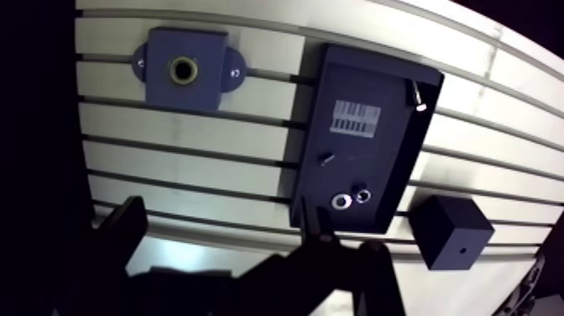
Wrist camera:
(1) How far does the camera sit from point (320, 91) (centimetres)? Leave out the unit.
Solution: 29.1
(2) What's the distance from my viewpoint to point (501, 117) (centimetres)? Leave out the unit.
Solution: 33.6
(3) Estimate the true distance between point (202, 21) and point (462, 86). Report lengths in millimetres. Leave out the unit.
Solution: 291
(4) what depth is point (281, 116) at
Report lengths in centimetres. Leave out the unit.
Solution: 33.7
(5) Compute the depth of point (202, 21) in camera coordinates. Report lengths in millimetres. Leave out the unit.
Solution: 287
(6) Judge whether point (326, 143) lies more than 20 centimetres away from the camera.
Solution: Yes
